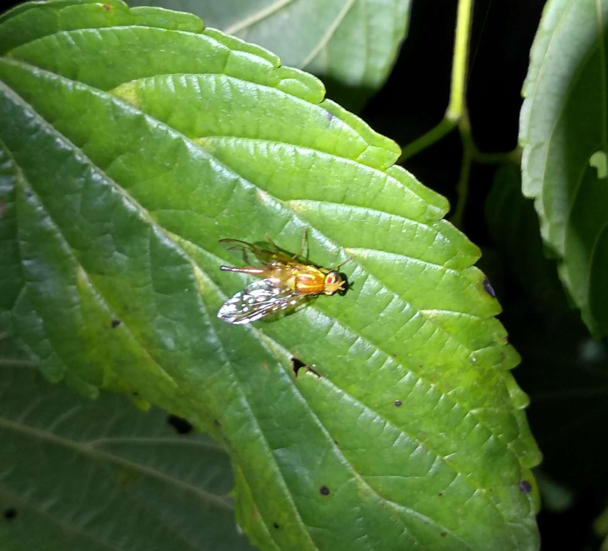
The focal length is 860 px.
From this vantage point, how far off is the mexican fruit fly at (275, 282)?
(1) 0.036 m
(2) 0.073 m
2
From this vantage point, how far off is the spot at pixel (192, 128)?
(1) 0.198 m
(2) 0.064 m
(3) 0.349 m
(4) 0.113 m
2
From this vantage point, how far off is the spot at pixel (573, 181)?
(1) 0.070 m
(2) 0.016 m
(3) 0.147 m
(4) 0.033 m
1
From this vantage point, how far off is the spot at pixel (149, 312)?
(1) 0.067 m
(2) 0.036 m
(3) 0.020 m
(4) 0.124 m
1
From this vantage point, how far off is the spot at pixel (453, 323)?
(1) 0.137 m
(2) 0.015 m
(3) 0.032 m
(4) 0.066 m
4
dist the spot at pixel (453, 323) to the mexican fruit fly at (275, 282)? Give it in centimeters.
1.6 cm
